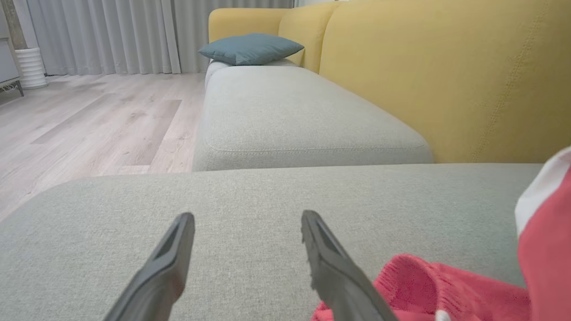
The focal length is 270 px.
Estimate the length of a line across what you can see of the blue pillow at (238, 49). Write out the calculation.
Actual size ~ 63.1 cm
Edge pixels: (201, 49), (302, 49)
Size in the image = 302 - 201 = 101 px
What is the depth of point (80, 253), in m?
0.265
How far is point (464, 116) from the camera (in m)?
0.583
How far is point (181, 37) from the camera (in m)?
3.235
